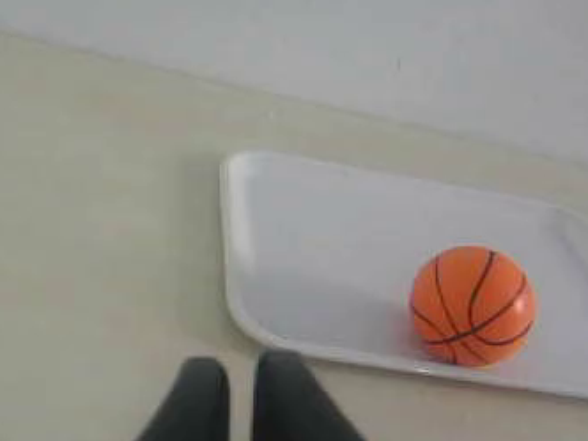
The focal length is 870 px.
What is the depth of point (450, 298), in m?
0.418
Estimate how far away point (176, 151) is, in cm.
56.9
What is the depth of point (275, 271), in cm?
47.5
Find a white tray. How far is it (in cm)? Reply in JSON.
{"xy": [324, 238], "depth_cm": 51.6}
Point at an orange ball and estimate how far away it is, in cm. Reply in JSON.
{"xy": [473, 303], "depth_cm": 41.1}
